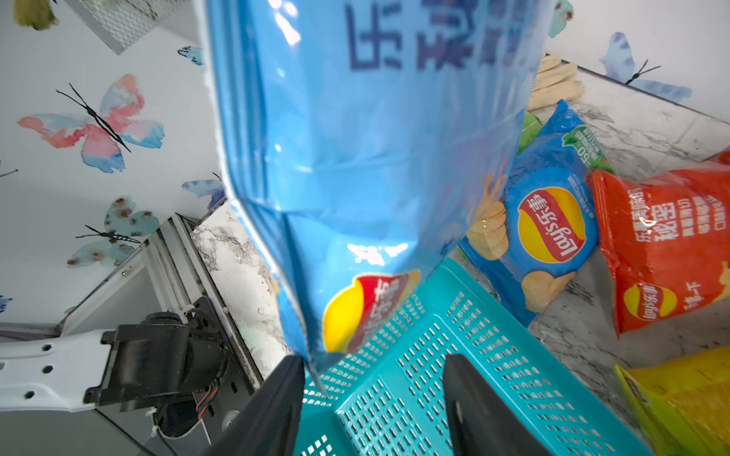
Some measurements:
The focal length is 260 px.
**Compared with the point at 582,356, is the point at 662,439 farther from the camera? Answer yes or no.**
no

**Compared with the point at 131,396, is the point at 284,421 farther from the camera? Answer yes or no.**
no

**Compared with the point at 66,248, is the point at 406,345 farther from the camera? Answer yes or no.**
no

